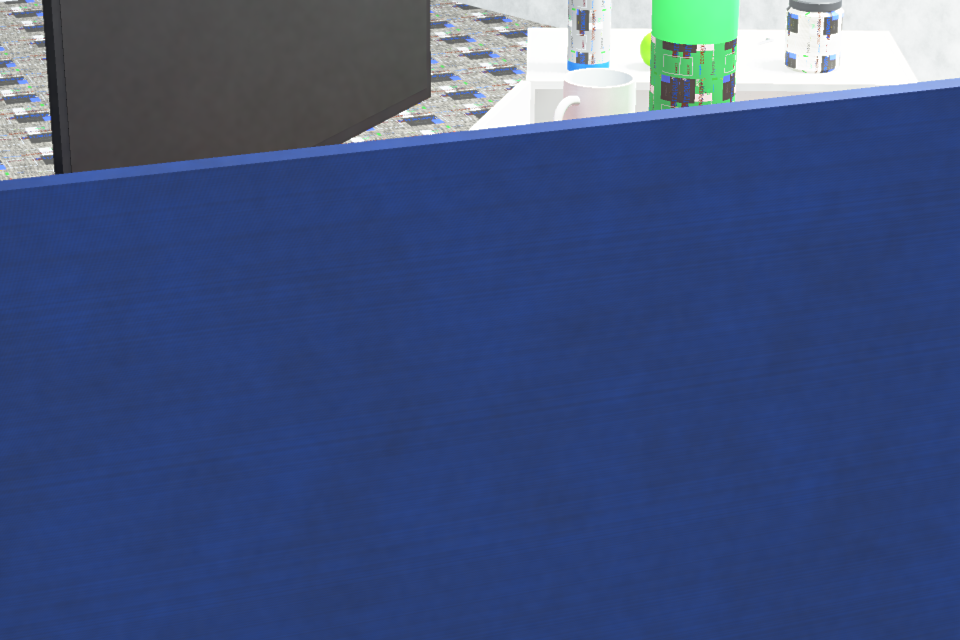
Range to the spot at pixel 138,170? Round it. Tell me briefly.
4 ft, roughly.

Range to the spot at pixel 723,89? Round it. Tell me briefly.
7 ft, roughly.

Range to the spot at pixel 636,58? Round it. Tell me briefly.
11 ft, roughly.

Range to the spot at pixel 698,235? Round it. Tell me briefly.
5 ft, roughly.

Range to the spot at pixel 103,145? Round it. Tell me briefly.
5 ft, roughly.

